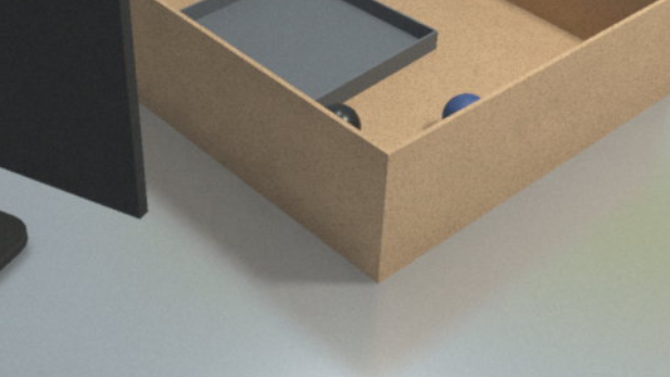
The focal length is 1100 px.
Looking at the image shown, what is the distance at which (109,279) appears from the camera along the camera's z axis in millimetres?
810

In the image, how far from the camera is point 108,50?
1.866ft

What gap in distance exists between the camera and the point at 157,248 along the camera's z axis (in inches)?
32.94

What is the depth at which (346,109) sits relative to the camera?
912mm

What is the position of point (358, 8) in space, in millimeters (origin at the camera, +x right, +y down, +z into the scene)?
(24, -183, 1111)

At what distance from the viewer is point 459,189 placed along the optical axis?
829mm

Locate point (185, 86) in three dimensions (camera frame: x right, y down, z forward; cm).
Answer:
(-12.2, -8.4, 90.7)

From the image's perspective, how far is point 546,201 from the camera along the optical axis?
2.932 ft

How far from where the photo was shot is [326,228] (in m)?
0.836

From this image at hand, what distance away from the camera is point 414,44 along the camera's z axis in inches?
40.53

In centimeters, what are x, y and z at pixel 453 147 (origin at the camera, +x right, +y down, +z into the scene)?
(8.5, -2.9, 79.2)

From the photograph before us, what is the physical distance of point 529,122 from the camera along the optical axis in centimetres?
85.5
